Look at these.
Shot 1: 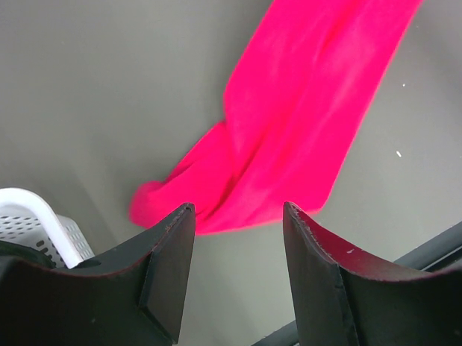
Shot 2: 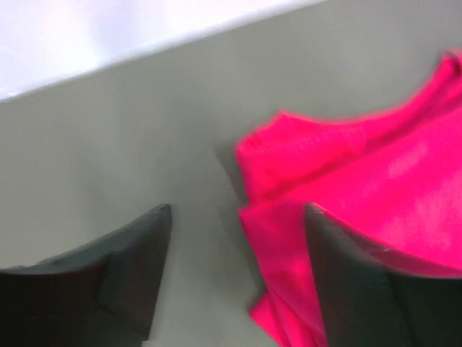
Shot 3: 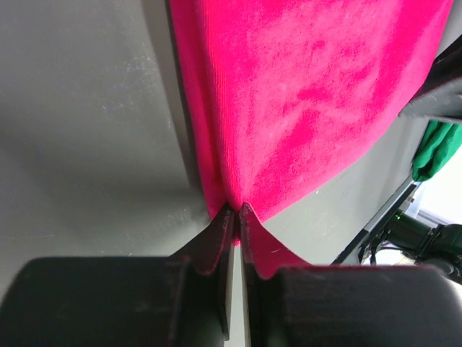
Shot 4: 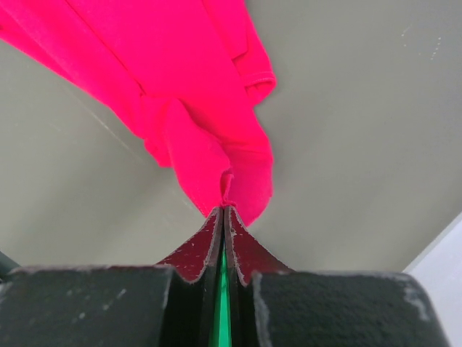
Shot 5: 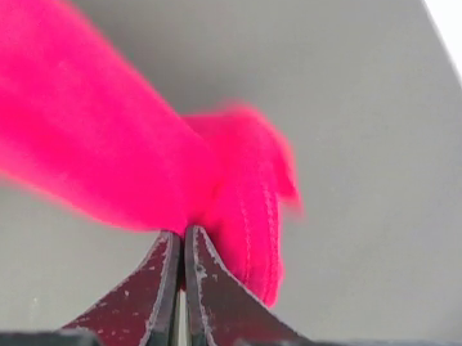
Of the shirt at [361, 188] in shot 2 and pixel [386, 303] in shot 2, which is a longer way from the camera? Probably the shirt at [361, 188] in shot 2.
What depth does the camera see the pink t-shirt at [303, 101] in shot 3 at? That's 15.4 centimeters.
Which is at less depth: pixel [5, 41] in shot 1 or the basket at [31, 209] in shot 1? Looks like the basket at [31, 209] in shot 1.
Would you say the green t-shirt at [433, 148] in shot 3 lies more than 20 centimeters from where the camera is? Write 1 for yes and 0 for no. 1
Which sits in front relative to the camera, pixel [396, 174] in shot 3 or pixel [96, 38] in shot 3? Pixel [96, 38] in shot 3 is closer to the camera.
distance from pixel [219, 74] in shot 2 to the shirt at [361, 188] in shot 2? Straight line: 11.9 centimeters.
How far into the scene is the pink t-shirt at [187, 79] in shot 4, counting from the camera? I'd say 29.7 centimeters.
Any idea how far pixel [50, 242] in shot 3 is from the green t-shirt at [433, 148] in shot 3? ~51.1 centimeters
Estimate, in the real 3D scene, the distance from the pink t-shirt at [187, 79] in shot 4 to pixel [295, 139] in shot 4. Approximately 14.4 centimeters.
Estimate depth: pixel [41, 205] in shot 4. Somewhere near 31.0 centimeters.
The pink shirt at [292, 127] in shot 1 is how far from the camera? About 33.6 centimeters from the camera.
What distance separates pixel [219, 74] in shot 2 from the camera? I'd say 19.6 centimeters.
